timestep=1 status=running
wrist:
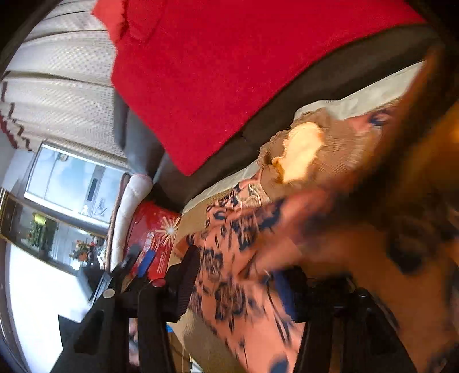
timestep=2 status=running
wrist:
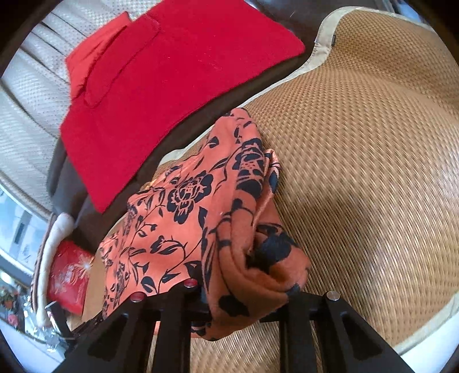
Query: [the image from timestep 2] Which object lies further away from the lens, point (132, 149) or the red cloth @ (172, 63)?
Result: It would be point (132, 149).
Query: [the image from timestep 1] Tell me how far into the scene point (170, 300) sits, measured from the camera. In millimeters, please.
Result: 70 mm.
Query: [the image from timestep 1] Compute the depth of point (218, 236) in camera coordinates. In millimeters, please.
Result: Approximately 199 mm.
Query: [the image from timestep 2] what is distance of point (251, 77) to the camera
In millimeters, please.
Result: Looks like 370 mm.
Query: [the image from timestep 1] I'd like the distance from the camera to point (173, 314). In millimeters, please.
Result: I'd estimate 64 mm.
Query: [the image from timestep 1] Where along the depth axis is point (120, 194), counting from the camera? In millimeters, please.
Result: Looks like 610 mm.
